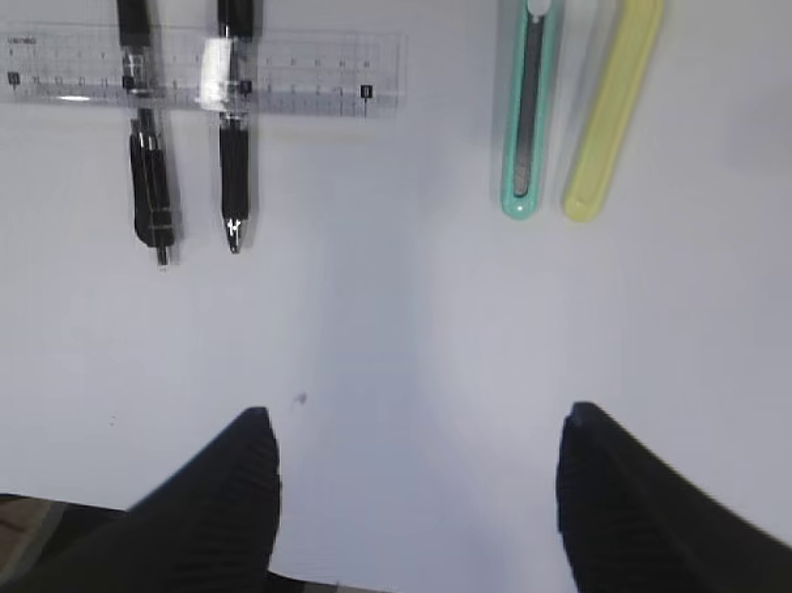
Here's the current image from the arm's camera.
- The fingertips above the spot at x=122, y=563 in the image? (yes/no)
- yes
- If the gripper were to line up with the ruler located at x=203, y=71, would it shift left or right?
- left
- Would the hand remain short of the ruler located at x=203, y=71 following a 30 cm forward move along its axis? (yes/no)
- no
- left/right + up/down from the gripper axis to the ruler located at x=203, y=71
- left by 8.6 cm and up by 4.4 cm
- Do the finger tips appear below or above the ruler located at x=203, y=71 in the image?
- below
